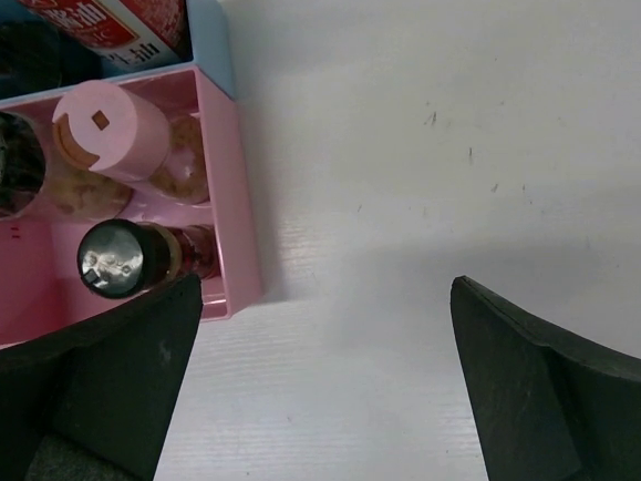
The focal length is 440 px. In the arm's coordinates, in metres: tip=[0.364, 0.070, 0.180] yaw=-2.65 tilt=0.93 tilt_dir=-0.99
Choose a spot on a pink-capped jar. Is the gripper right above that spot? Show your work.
Pink-capped jar: pixel (113, 133)
Going straight down, the gripper lands at: (361, 267)
Gap right in the picture ≈ -0.115 m
Gap up in the picture ≈ 0.069 m
Picture right, in the arm's axes = (cos(yaw), sin(yaw)) = (cos(-2.65), sin(-2.65)) = (-0.882, -0.472)
Picture up, in the arm's axes = (-sin(yaw), cos(yaw)) = (0.472, -0.882)
Move = gap right · picture right + gap up · picture up = -0.115 · (-0.882, -0.472) + 0.069 · (0.472, -0.882) = (0.134, -0.007) m
New position = tip + move = (0.364, 0.070) + (0.134, -0.007) = (0.498, 0.063) m
Length of the move = √(0.134² + (-0.007)²) = 0.134 m
Lined up (within 0.02 m)? 0.134 ≥ 0.02, so no
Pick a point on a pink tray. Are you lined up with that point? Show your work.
Pink tray: pixel (32, 294)
Going straight down, the gripper lands at: (361, 267)
Gap right in the picture ≈ -0.233 m
Gap up in the picture ≈ -0.020 m
Picture right, in the arm's axes = (cos(yaw), sin(yaw)) = (cos(-2.65), sin(-2.65)) = (-0.882, -0.472)
Picture up, in the arm's axes = (-sin(yaw), cos(yaw)) = (0.472, -0.882)
Move = gap right · picture right + gap up · picture up = -0.233 · (-0.882, -0.472) + (-0.020) · (0.472, -0.882) = (0.196, 0.128) m
New position = tip + move = (0.364, 0.070) + (0.196, 0.128) = (0.560, 0.198) m
Length of the move = √(0.196² + 0.128²) = 0.234 m
Lined up (within 0.02 m)? 0.234 ≥ 0.02, so no
